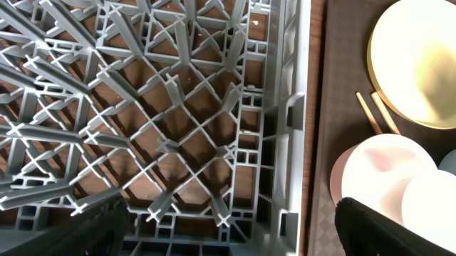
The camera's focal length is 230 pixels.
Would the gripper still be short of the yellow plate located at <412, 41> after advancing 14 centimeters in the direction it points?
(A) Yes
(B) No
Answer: A
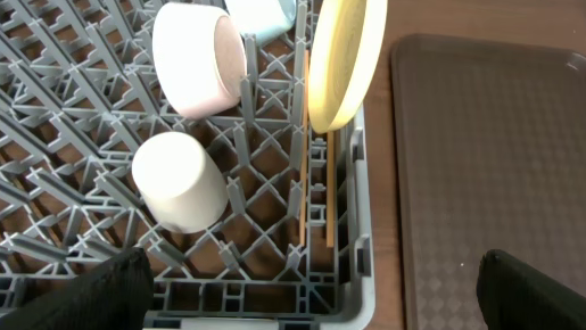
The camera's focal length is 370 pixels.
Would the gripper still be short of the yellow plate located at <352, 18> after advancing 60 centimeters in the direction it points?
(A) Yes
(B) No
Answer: B
